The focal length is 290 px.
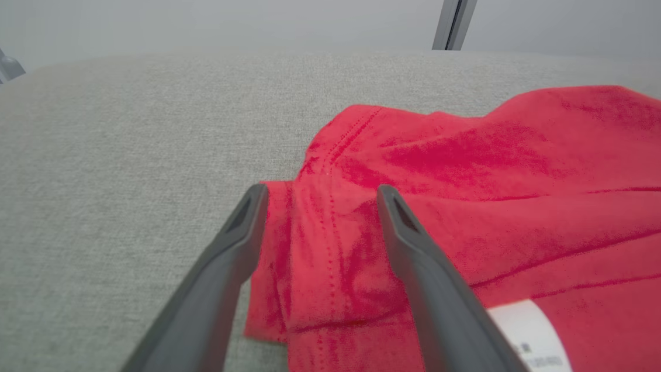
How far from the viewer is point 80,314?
0.112 meters

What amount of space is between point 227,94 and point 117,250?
0.484 feet

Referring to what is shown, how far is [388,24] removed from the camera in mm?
567

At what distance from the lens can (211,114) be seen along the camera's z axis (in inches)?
8.22

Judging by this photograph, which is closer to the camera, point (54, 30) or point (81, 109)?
point (81, 109)

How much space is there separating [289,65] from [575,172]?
0.793 feet

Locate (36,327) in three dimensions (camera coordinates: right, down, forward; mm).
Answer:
(-116, 56, 108)

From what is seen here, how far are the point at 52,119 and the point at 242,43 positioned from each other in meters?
0.460

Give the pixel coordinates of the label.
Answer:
[534, 346]

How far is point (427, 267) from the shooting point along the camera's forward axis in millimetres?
72

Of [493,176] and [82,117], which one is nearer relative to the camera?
[493,176]

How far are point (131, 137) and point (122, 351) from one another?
0.457 ft

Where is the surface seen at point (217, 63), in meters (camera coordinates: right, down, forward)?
(-0.116, -0.126, 0.286)

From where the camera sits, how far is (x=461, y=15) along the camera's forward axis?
1.832 ft

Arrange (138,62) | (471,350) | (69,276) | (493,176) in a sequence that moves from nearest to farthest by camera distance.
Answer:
(471,350) → (69,276) → (493,176) → (138,62)

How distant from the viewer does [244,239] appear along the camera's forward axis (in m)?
0.079

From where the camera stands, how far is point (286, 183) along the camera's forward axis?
14.7 centimetres

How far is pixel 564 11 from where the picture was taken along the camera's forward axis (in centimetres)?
53.6
